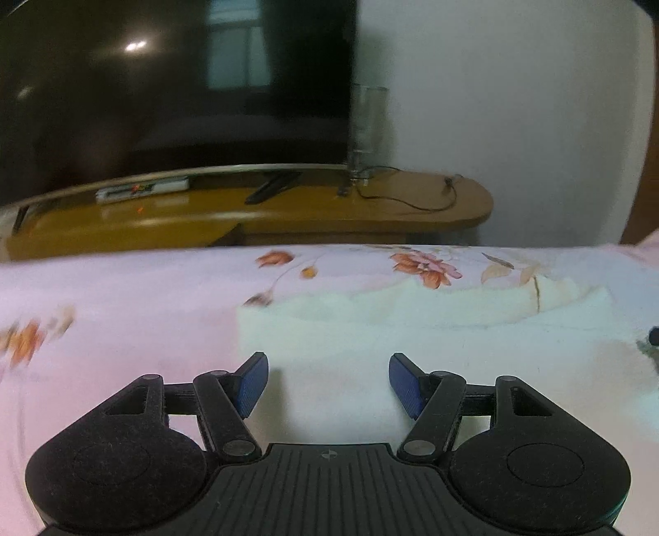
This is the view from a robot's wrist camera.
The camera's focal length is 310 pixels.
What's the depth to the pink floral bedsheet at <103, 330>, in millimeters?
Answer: 191 millimeters.
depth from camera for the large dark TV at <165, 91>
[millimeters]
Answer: 521 millimeters.
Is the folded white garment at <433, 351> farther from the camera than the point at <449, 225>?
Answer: No.
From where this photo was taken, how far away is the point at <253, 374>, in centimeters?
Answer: 11.8 centimeters.
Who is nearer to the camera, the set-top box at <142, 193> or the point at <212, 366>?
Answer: The point at <212, 366>.
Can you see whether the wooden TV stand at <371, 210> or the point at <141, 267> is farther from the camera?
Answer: The wooden TV stand at <371, 210>.
